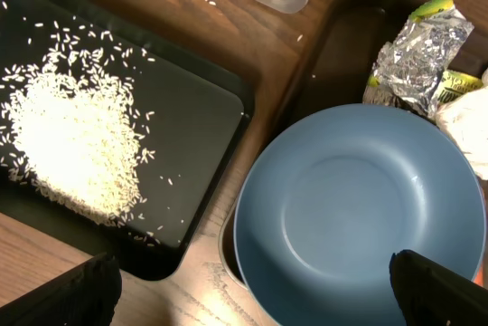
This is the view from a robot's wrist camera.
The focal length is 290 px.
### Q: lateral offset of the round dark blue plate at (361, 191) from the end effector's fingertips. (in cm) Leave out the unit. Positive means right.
10.2

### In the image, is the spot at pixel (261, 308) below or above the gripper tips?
below

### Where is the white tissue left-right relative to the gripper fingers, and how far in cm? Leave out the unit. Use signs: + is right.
18.0

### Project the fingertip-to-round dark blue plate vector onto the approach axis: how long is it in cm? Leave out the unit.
16.7

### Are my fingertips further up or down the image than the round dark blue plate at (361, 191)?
down

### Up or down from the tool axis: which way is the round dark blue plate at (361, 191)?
down

